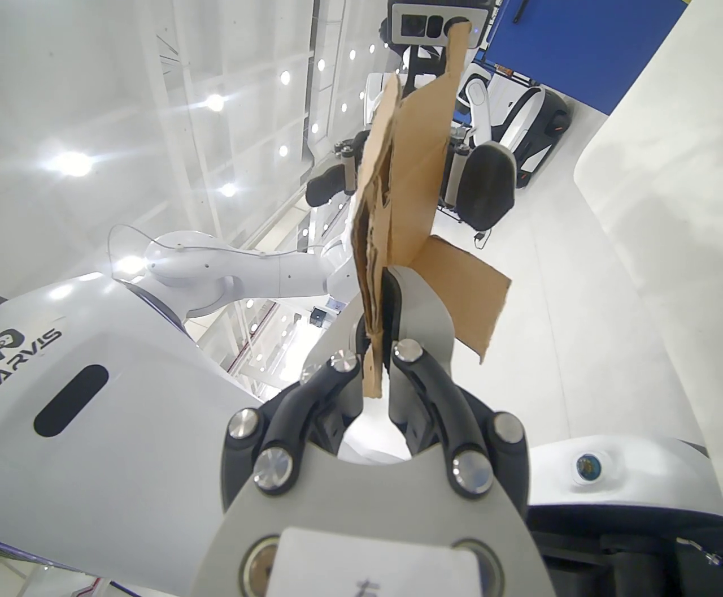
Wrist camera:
point (670, 272) depth = 0.23 m
Euclidean distance point (337, 185) to point (490, 199) = 0.11 m
point (490, 199) depth = 0.19 m
point (94, 103) distance to camera = 2.87 m
